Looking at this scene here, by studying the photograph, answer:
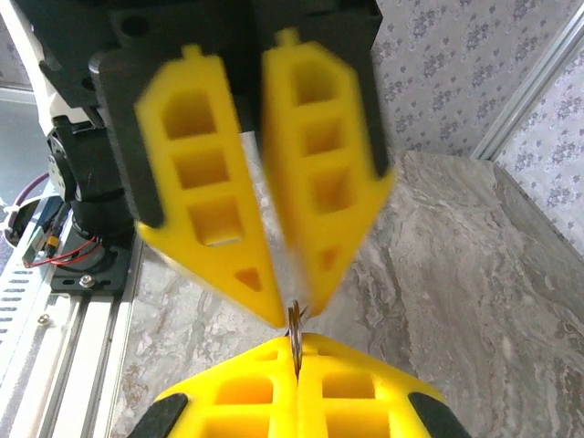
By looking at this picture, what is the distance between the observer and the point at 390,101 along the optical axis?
28.75 inches

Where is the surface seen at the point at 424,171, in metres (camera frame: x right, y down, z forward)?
(0.261, -0.096, 0.707)

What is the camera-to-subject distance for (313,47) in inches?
3.26

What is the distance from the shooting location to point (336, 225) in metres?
0.084

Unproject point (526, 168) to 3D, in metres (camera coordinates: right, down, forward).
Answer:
(0.506, -0.111, 0.764)

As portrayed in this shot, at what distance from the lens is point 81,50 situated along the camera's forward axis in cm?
8.7

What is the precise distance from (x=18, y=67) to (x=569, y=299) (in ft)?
3.110

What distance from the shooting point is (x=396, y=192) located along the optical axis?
63.2 cm

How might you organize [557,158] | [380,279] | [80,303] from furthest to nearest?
[557,158], [380,279], [80,303]

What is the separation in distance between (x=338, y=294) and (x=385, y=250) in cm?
11.9

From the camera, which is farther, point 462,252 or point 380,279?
point 462,252

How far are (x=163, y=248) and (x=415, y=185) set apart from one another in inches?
25.26

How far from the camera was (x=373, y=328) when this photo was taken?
0.422 meters

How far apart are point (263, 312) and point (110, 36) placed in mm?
75

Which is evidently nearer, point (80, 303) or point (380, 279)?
point (80, 303)

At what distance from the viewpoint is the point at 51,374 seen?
1.023 ft

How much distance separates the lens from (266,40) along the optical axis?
0.267 feet
